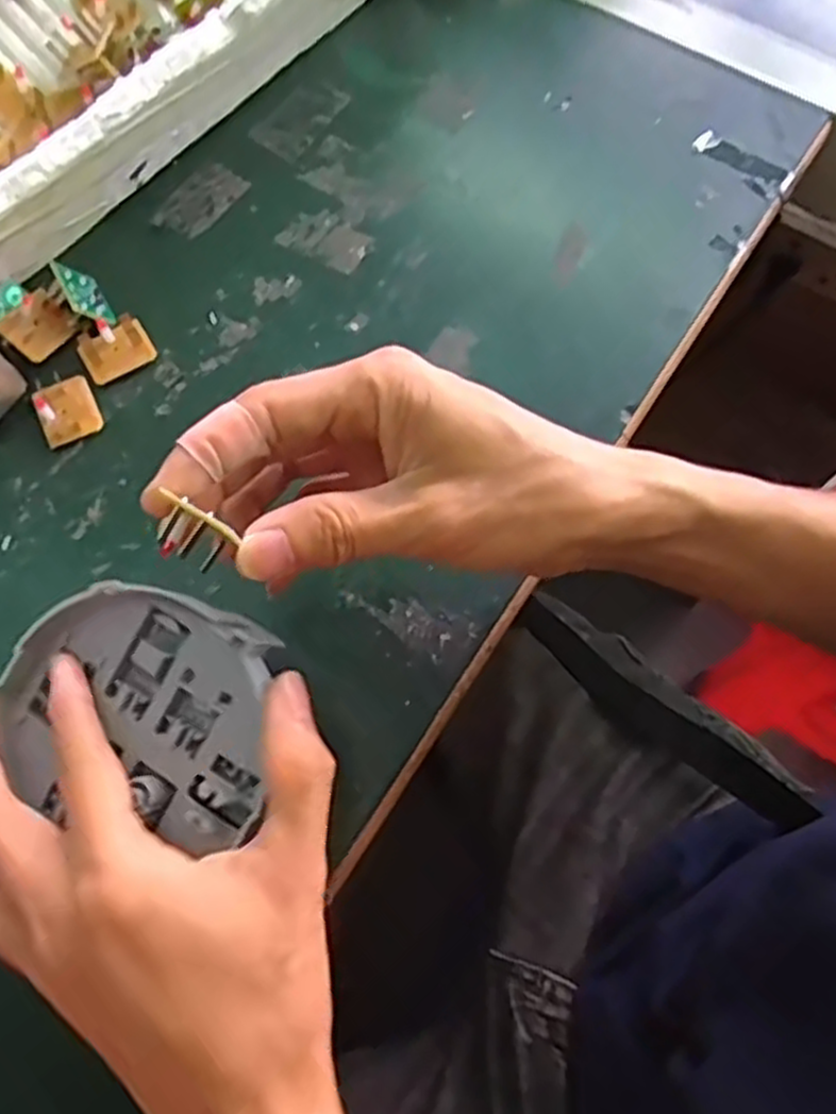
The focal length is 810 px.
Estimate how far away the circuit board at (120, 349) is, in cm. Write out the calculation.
Endpoints: (84, 365), (147, 333)
Actual span ~ 3.3 cm
Span in the image = sqrt((147 - 84)**2 + (365 - 333)**2) = 71 px
Distance = focal length * actual span / span in the image = 810 * 3.3 / 71 = 37.6 cm
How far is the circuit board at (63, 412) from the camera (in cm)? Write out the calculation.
Endpoints: (55, 382), (78, 441)
Actual span ~ 2.8 cm
Span in the image = sqrt((78 - 55)**2 + (441 - 382)**2) = 63 px
Distance = focal length * actual span / span in the image = 810 * 2.8 / 63 = 36.0 cm
